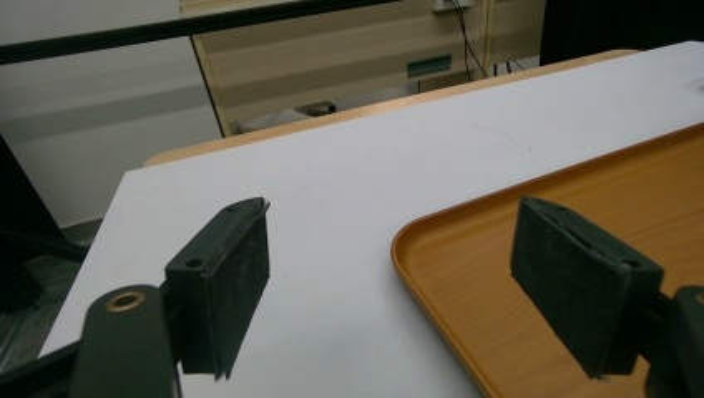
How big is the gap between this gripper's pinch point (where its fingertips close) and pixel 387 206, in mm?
155

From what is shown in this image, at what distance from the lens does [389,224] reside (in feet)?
0.815

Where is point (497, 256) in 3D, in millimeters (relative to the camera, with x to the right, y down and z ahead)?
(83, 33, 208)

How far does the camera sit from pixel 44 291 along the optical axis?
3.942ft

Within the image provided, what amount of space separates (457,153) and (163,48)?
1169mm

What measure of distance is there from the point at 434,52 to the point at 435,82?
0.148m

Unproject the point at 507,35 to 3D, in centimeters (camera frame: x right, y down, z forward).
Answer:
(66.1, -70.0, 153.1)

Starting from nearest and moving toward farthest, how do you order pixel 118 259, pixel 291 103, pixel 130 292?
1. pixel 130 292
2. pixel 118 259
3. pixel 291 103

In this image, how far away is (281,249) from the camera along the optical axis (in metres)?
0.240

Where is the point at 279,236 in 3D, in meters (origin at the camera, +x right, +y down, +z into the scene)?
(-0.051, 0.026, 0.252)

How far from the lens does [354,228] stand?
0.822 ft

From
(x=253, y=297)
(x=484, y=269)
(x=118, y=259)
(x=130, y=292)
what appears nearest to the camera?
(x=130, y=292)

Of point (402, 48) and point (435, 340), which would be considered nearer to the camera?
point (435, 340)

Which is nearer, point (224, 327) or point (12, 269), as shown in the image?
point (224, 327)

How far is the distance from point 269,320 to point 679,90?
48.3 cm

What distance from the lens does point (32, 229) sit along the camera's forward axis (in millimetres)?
1070

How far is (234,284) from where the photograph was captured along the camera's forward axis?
0.076m

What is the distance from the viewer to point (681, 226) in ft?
0.690

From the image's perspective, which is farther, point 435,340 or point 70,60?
point 70,60

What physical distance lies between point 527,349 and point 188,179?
12.20 inches

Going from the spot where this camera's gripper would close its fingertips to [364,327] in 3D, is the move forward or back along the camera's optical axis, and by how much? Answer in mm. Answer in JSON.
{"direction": "forward", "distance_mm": 66}

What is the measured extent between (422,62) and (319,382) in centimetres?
151.5

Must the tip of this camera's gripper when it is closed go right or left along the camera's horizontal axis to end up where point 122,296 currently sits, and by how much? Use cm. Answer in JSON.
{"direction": "left", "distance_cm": 5.1}

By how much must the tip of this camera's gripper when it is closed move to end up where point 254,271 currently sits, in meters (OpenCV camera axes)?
(-0.033, 0.010, -0.026)

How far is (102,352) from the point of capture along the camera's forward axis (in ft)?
0.167

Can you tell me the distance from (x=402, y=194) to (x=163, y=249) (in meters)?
0.179

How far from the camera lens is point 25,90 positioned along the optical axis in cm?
107.9
